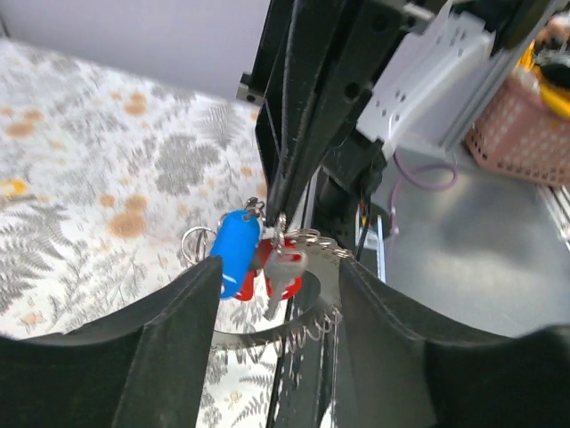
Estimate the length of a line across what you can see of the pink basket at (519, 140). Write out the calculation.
True size: about 15.5 cm
Edges: (507, 174), (551, 111)
Size in pixels = sqrt((551 - 507)^2 + (174 - 111)^2) = 77 px
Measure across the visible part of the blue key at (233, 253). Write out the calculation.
True size: about 2.1 cm
Edges: (212, 246), (251, 260)
Size in pixels = sqrt((251 - 212)^2 + (260 - 246)^2) = 41 px
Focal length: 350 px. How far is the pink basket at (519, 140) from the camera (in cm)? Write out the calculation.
Depth = focal length * true size / size in pixels = 350 * 15.5 / 77 = 70.5 cm
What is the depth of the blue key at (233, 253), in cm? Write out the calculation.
Depth = focal length * true size / size in pixels = 350 * 2.1 / 41 = 17.9 cm
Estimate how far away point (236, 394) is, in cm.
36.1
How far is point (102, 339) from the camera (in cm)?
6.3
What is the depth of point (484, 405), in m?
0.048
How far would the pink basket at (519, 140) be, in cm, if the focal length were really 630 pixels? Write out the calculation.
Depth = focal length * true size / size in pixels = 630 * 15.5 / 77 = 126.8 cm
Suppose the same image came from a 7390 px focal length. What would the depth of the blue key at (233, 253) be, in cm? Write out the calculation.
Depth = focal length * true size / size in pixels = 7390 * 2.1 / 41 = 378.5 cm
